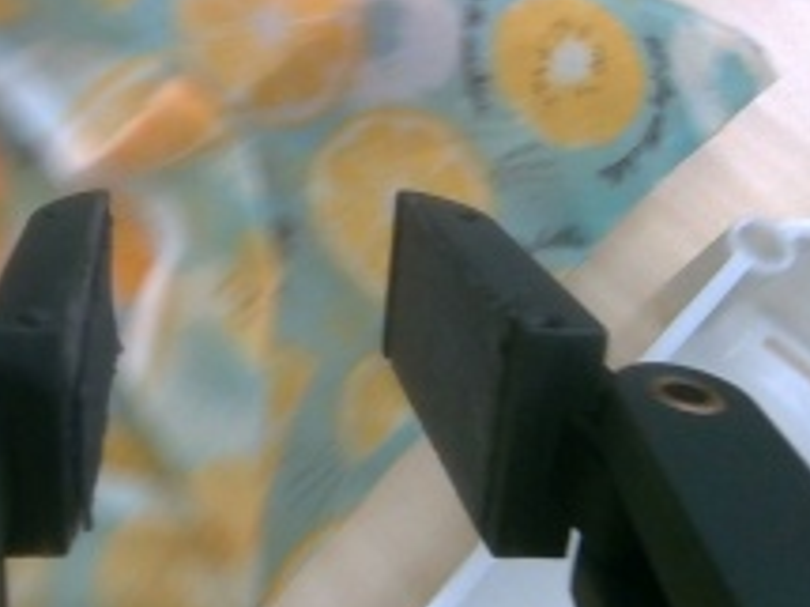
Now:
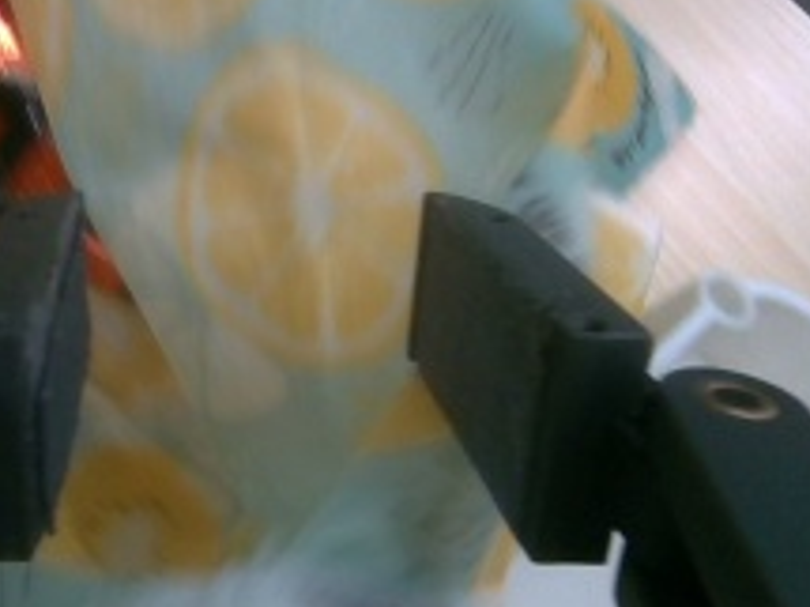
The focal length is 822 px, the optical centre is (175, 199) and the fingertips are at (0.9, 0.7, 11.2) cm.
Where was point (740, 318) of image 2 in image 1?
[778, 261]
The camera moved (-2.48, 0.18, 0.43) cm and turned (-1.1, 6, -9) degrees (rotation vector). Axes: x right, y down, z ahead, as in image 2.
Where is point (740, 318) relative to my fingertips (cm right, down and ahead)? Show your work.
Match in image 1: (778, 261)
Lens distortion: small
Corrected for the turn = (778, 261) rotated by (1.1, -6, 9) degrees = (639, 322)
Shift in x = 639 - 740 = -101 px
Pixels from centre = 639 - 175 = 464 px
Depth = (focal length * move right - pixels from centre * move ahead) / shift = (822 * (-2.48) - 464 * 0.43) / (-101) = (-2038.56 - 199.52) / (-101) = -2238.08 / (-101) = 22.2 cm
Right of the camera ≈ 15.4 cm
Down from the camera ≈ 3.3 cm
From the fingertips = (right, down, depth) - fingertips = (15.4, 3.3, 22.2) - (0.9, 0.7, 11.2) = (14.5, 2.6, 11.0) cm
Between the fingers? no
